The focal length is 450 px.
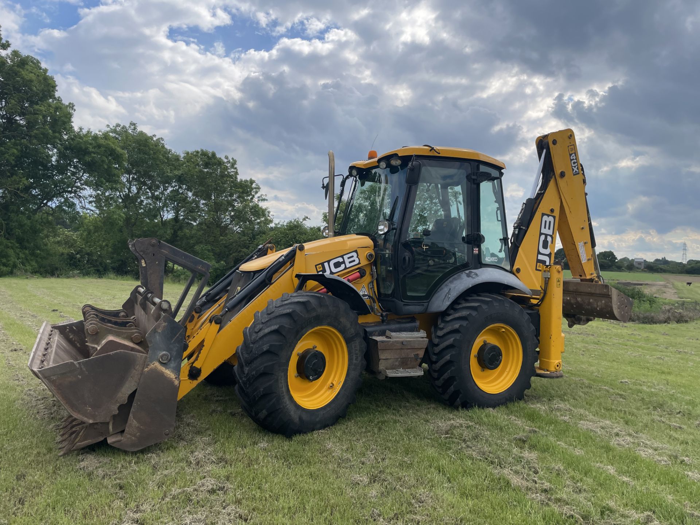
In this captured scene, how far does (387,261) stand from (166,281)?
820 inches

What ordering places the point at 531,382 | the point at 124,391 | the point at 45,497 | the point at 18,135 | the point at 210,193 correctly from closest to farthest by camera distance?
1. the point at 45,497
2. the point at 124,391
3. the point at 531,382
4. the point at 18,135
5. the point at 210,193

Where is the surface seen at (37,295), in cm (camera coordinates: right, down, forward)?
(-1002, 107, 1437)

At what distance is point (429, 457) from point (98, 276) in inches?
1151

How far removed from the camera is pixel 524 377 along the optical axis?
16.6ft

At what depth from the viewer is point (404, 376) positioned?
4.34 m

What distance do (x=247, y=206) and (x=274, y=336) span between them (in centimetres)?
2974

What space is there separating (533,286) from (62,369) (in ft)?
16.7

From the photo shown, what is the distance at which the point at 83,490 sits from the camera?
283 cm

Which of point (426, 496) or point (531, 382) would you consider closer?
point (426, 496)

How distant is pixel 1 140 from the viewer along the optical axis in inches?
910

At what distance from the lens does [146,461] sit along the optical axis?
3238 millimetres

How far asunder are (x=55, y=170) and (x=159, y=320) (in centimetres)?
2698

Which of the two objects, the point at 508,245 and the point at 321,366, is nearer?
the point at 321,366

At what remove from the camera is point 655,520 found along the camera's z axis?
109 inches

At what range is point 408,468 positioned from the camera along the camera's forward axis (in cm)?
331

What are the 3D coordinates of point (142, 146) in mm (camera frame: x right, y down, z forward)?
(-14899, -8347, 32219)

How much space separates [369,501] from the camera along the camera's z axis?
2852 millimetres

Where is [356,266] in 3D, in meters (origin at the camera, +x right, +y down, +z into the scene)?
(0.06, 0.04, 4.82)

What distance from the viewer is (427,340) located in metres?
4.58

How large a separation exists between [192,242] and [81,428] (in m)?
29.6

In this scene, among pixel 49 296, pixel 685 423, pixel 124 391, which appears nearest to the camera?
pixel 124 391
